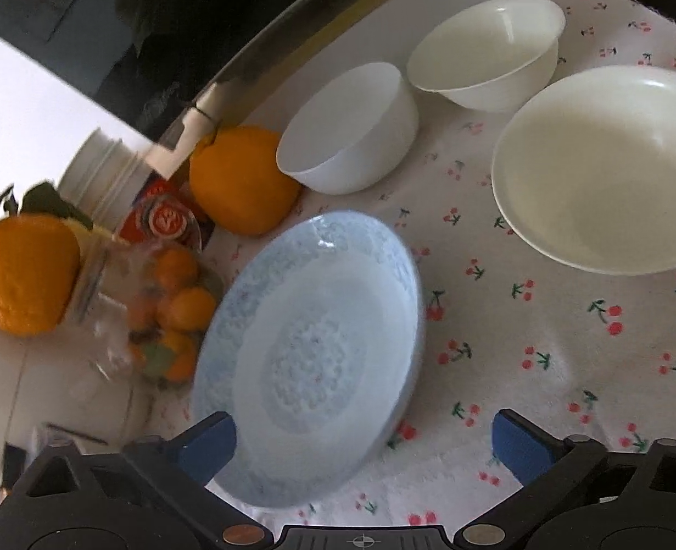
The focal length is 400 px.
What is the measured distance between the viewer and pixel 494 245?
7.77 inches

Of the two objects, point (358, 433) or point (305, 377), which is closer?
point (358, 433)

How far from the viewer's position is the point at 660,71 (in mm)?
124

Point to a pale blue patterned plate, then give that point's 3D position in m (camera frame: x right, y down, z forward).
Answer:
[309,353], at (-0.017, 0.047, 0.241)

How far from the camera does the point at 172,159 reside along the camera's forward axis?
1.311 feet

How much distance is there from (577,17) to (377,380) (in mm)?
304

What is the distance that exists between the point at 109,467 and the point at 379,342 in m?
0.154

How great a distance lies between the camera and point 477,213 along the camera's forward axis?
21.4 cm

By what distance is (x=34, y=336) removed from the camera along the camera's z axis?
29.7 centimetres

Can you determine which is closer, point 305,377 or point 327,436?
point 327,436

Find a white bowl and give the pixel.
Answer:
[350,128]

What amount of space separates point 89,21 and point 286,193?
0.229 m

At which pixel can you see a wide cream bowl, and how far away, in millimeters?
(624,169), 163 millimeters

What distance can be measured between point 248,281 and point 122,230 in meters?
0.152

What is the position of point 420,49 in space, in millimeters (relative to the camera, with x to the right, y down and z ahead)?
(57, -168, 266)

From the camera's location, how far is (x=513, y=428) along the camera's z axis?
10.5cm

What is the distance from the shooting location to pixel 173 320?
1.025ft

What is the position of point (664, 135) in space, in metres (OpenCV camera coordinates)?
(0.145, -0.069, 0.135)

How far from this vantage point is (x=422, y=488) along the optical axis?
161 millimetres

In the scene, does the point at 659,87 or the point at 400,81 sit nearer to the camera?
the point at 659,87
